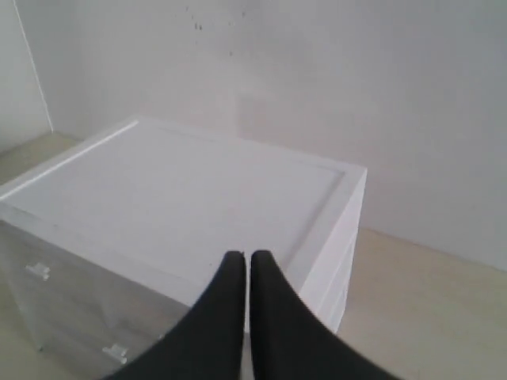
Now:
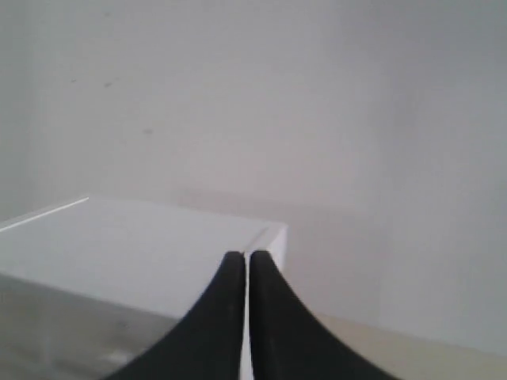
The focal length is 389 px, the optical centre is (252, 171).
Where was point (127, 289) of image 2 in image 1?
[177, 272]
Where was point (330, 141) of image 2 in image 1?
[438, 42]
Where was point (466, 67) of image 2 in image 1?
out of view
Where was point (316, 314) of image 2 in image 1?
[395, 238]
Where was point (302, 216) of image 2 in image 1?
[388, 136]
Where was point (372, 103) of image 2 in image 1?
out of view
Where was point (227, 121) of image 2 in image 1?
[298, 14]
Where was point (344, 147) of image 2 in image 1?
[457, 51]
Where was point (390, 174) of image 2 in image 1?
out of view
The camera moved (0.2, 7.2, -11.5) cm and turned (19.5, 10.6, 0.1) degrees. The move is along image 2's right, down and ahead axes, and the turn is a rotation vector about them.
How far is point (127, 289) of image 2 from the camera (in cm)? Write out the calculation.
Same point in image 1: (177, 272)
Lens distortion: small
Without the rotation = (177, 272) rotated by (-19.5, -10.6, -0.1) degrees = (77, 447)
Parallax in y = 447 - 289 = 158 px
Pixels from centre = 447 - 171 = 276 px
Depth = (focal length * move down - pixels from centre * move ahead) / parallax = (389 * 7.2 - 276 * (-11.5)) / 158 = (2800.8 - (-3174)) / 158 = 5974.8 / 158 = 37.8 cm
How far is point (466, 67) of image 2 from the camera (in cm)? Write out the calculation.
Same point in image 1: out of view, so can't triangulate
Estimated depth ~ 58.9 cm
